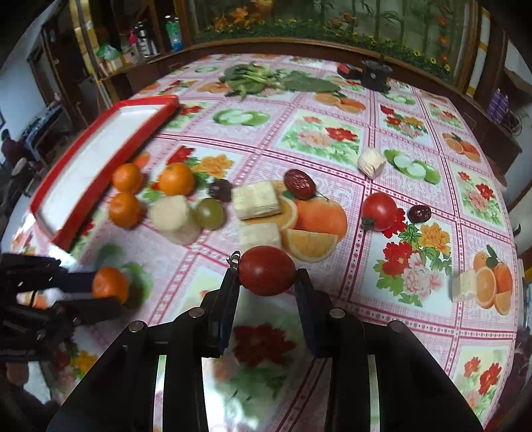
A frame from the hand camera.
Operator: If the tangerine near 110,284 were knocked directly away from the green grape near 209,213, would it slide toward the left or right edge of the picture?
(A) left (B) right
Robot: A
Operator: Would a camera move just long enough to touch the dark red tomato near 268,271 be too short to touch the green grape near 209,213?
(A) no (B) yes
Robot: B
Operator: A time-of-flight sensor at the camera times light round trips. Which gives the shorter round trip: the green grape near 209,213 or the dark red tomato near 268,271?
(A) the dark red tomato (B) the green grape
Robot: A
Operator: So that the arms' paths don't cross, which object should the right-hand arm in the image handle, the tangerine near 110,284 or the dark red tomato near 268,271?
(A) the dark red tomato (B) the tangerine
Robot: A
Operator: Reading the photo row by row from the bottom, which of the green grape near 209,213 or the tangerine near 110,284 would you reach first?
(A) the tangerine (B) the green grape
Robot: A
